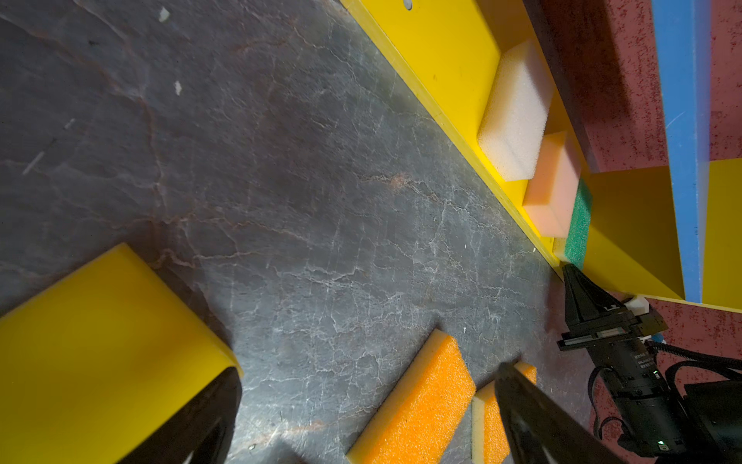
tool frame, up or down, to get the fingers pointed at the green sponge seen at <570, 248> down
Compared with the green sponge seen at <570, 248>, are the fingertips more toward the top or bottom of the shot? bottom
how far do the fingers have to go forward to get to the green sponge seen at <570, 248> around 25.4 cm
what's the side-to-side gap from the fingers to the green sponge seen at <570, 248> right: 29.0 cm
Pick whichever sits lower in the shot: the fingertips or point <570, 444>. point <570, 444>
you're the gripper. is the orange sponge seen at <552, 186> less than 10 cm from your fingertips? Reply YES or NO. NO
